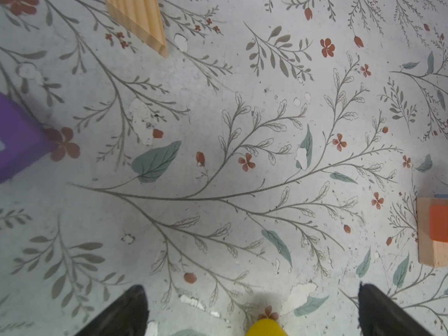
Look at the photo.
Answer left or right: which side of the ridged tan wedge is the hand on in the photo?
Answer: right
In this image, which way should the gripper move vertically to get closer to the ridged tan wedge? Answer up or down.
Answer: up
